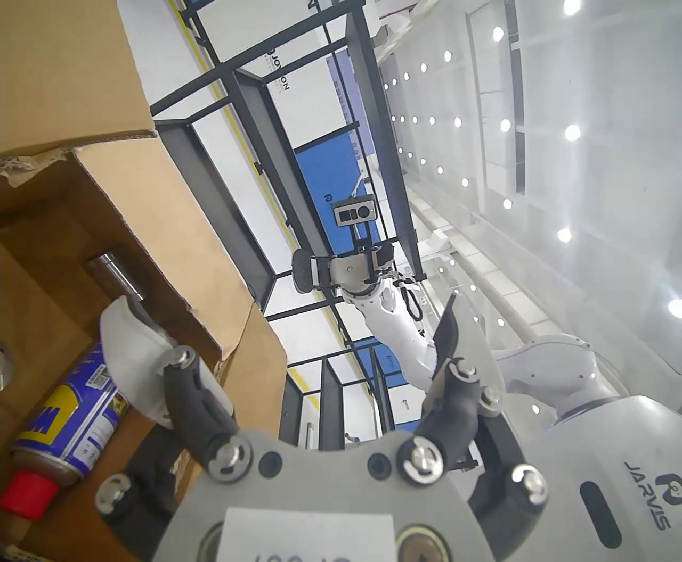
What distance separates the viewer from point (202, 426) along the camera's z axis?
66 mm

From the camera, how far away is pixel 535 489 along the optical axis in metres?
0.062

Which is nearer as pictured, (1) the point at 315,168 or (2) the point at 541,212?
(1) the point at 315,168

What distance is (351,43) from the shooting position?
682 millimetres

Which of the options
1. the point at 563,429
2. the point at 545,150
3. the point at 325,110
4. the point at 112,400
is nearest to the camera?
the point at 112,400

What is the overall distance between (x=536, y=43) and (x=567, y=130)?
1229 millimetres

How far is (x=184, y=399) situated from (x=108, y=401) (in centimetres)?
22.7

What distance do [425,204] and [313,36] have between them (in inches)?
177.22

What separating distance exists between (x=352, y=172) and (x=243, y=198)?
1.207m

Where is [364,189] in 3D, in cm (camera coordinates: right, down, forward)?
(43.4, -108.7, 286.3)

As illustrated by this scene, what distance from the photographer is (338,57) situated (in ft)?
7.450

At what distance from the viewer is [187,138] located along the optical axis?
96.2 centimetres

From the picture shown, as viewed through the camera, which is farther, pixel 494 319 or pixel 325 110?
pixel 494 319

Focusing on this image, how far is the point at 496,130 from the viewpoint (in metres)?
4.180

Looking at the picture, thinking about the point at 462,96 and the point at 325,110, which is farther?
the point at 462,96

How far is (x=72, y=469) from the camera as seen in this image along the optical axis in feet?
0.585

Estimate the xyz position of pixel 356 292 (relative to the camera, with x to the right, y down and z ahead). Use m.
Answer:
(0.047, 0.011, 0.397)

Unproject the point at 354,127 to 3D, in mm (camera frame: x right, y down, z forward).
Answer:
(280, -1583, 2520)

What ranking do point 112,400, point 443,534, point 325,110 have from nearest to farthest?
point 443,534
point 112,400
point 325,110

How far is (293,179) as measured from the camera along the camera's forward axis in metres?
1.002

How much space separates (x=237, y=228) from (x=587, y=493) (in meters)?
1.254

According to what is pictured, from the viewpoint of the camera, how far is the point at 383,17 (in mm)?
3414

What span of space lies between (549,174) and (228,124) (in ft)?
15.339
